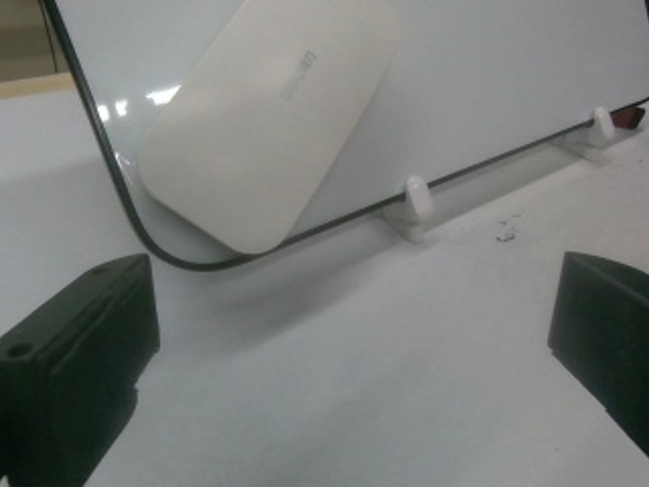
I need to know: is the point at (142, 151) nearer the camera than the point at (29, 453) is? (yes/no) No.
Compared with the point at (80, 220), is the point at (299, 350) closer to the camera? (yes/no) Yes.
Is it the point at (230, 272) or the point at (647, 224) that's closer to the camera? point at (230, 272)
